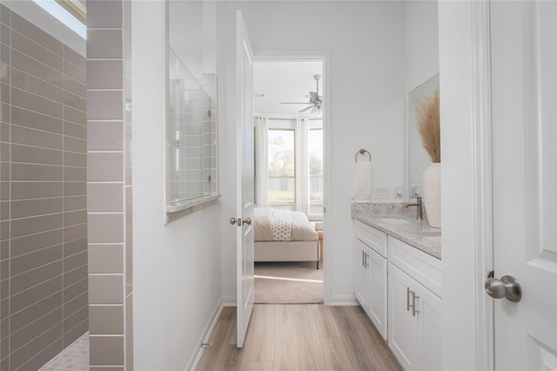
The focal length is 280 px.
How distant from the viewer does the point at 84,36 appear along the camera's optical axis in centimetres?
212

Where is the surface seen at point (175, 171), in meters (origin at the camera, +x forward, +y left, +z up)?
(1.51, 0.56, 0.08)

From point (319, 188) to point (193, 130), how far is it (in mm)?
5392

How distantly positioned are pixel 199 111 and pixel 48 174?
106 cm

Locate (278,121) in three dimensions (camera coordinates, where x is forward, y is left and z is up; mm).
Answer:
(6969, 11, 1596)

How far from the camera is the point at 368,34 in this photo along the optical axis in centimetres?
274

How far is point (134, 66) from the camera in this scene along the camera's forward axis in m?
1.05

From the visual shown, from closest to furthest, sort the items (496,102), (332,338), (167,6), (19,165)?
(496,102), (167,6), (19,165), (332,338)

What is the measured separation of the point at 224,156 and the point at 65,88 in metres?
1.28

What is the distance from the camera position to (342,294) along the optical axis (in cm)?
270

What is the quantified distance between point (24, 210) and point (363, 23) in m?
3.11

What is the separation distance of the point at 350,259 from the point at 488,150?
2082 millimetres

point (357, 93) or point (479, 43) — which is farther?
point (357, 93)

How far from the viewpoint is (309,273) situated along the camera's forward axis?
11.9ft

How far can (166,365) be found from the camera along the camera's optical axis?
134 centimetres

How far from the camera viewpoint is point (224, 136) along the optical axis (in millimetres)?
2697

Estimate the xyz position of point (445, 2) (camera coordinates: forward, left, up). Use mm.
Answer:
(1004, -599, 658)

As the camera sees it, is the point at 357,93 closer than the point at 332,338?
No

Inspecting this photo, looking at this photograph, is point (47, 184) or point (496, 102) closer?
point (496, 102)

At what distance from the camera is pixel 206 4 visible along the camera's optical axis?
2.48 metres

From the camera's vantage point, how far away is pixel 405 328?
1632 millimetres

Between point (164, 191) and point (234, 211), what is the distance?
145 cm

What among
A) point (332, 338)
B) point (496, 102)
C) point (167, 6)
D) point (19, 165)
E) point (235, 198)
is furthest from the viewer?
point (235, 198)
